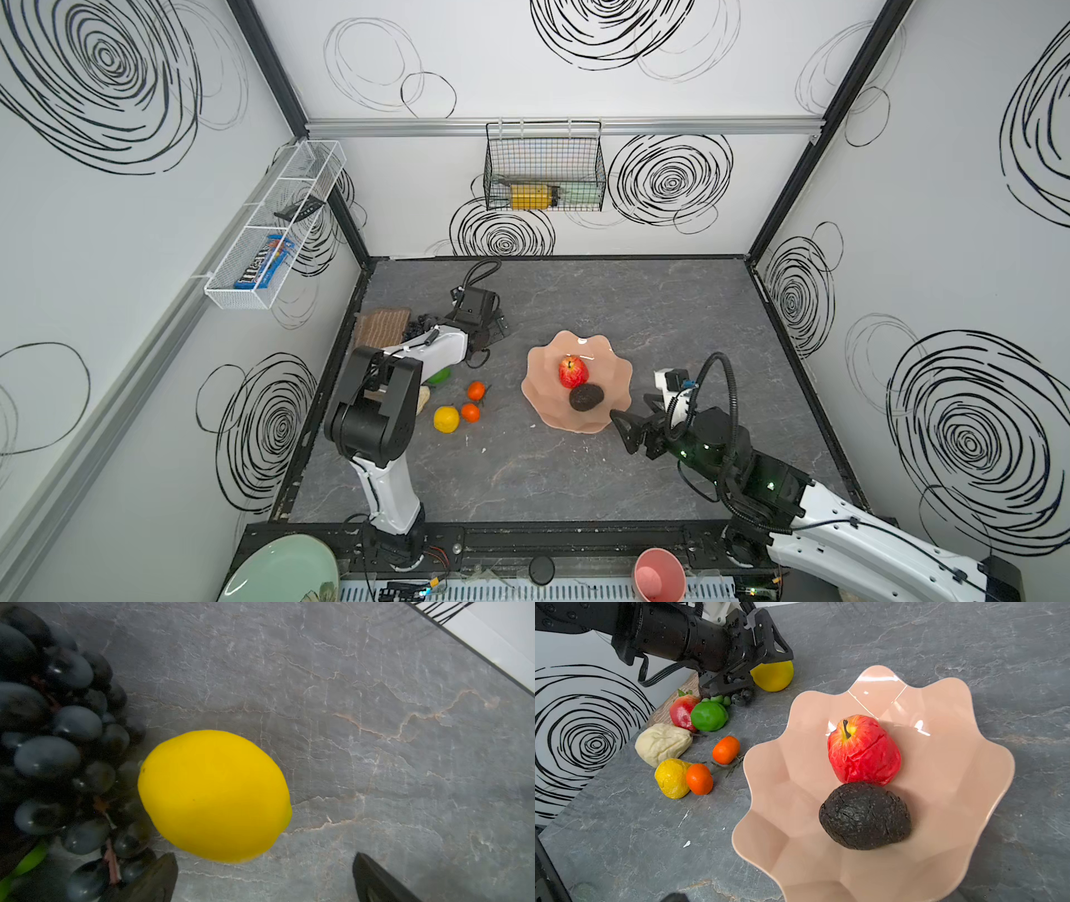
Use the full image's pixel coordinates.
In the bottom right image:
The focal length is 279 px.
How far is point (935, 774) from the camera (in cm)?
26.9
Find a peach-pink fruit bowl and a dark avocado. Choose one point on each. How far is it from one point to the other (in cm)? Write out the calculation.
Peach-pink fruit bowl: at (948, 765), depth ≈ 26.2 cm
Dark avocado: at (865, 816), depth ≈ 23.0 cm
Offset across the image ≈ 9.1 cm
Depth offset = 26.2 - 23.0 = 3.2 cm
Distance = √(offset across the image² + depth offset²) = √(9.1² + 3.2²) = 9.6 cm
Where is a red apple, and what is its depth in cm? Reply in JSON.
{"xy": [863, 750], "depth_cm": 25.9}
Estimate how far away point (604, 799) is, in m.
0.51
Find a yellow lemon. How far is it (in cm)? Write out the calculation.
Pixel: (774, 676)
Edge pixels: (753, 679), (793, 675)
Size in the image = √((793 - 753)² + (679 - 675)²) = 40 px
Real size ≈ 7.0 cm
Depth = focal length × real size / size in the image = 279 × 7.0 / 40 = 48.8 cm
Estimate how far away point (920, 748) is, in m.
0.29
